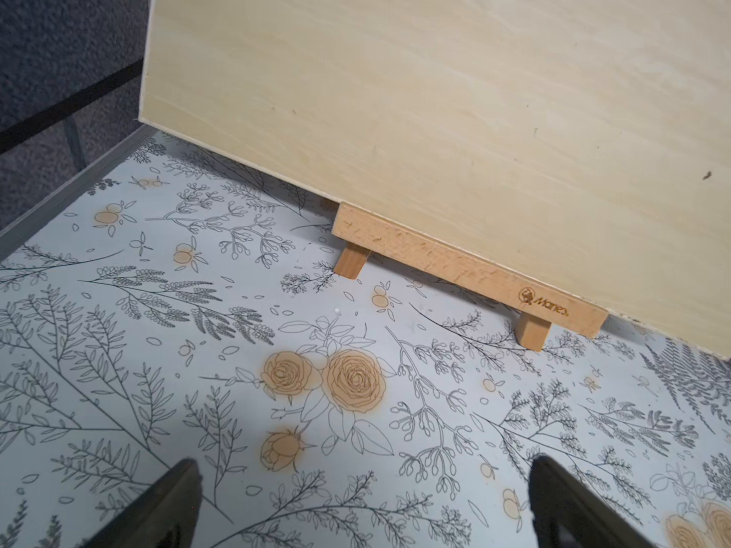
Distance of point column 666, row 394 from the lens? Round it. Around 28 centimetres.
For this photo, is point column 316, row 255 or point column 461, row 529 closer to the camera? Point column 461, row 529.
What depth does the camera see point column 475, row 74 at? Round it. Around 20 centimetres.
